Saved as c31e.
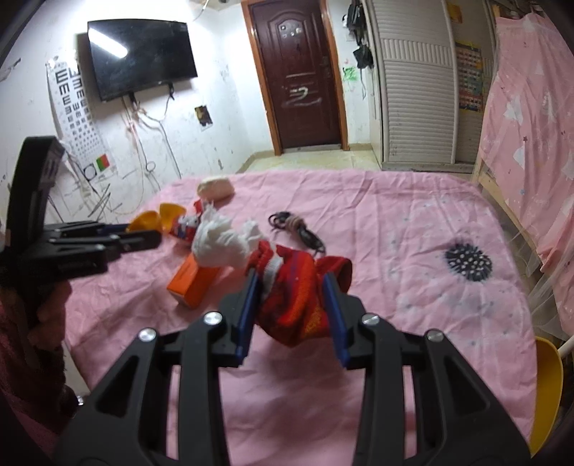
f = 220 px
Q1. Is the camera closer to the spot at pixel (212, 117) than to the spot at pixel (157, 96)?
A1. no

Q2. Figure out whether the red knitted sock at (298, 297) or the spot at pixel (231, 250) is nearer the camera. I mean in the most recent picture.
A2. the red knitted sock at (298, 297)

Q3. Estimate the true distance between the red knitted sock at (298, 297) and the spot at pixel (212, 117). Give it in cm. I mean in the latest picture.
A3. around 212.4 cm

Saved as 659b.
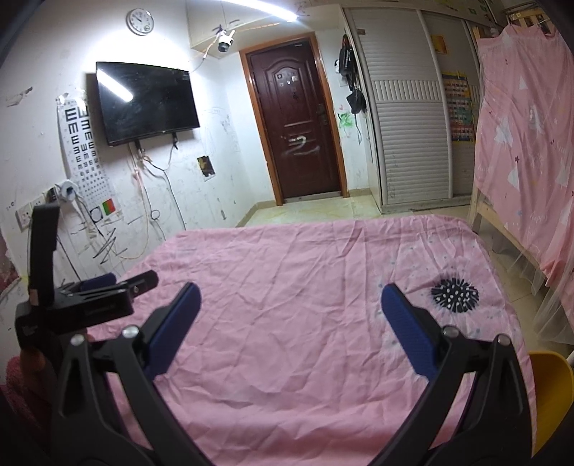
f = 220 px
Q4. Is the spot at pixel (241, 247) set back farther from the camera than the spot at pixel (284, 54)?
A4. no

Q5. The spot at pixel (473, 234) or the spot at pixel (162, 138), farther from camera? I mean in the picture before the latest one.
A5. the spot at pixel (162, 138)

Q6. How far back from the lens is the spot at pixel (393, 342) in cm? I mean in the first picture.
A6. around 6.4 cm

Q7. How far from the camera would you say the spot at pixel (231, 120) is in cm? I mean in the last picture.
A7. around 236.9 cm

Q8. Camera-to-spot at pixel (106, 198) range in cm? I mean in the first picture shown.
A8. around 83.6 cm

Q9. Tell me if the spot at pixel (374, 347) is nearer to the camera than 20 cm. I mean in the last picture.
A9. yes

